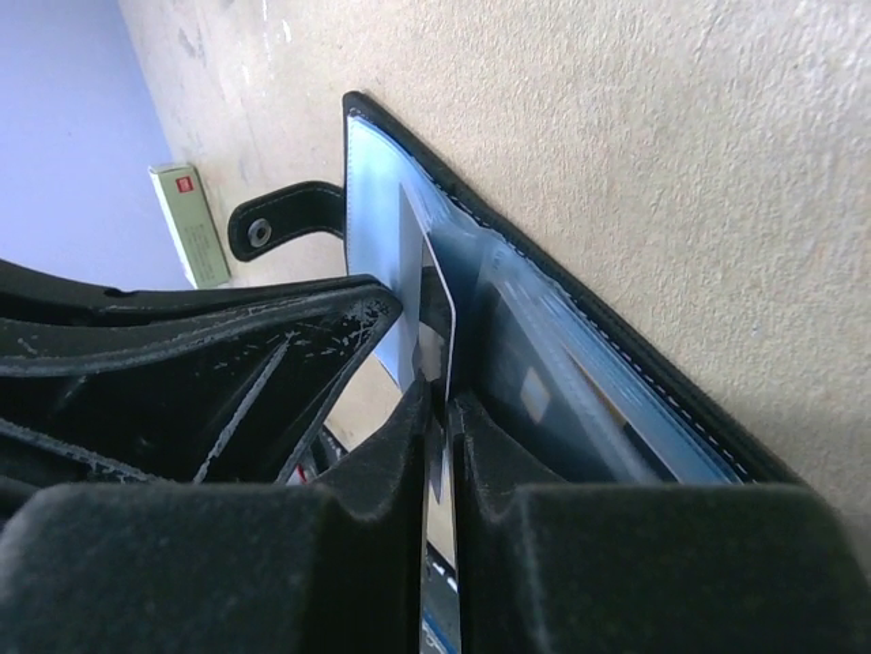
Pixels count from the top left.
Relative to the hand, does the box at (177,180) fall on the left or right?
Left.
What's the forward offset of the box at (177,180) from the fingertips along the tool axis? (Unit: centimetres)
Approx. 31.9 cm.
